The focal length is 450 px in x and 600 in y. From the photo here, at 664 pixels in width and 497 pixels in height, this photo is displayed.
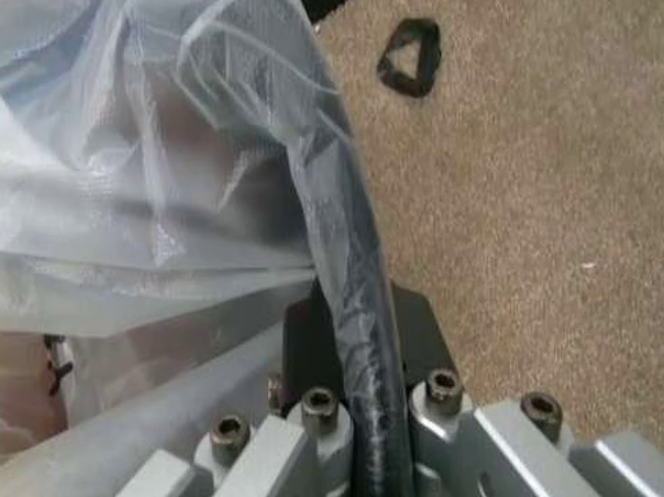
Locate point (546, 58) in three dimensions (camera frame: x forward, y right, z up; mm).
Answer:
(413, 186, 124)

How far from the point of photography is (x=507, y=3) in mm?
435

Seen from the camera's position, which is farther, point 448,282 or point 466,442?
point 448,282

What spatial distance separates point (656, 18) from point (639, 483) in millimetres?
416

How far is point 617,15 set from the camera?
39.7 cm

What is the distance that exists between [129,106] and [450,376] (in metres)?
0.089

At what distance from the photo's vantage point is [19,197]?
0.115 meters

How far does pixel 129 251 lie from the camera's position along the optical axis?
0.119 m

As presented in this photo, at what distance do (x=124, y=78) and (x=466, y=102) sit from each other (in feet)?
1.229

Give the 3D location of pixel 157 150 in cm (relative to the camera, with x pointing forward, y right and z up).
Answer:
(11.2, -4.5, 1.9)

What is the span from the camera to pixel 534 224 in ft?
1.269

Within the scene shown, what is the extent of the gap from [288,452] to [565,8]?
441mm

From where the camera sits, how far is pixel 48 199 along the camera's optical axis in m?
0.114

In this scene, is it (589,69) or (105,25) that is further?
(589,69)

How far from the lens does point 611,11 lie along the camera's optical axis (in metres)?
0.401

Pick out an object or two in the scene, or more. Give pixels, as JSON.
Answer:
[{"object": "bag film", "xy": [135, 126]}]

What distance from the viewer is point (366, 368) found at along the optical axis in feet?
0.290

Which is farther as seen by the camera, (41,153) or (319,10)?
(319,10)
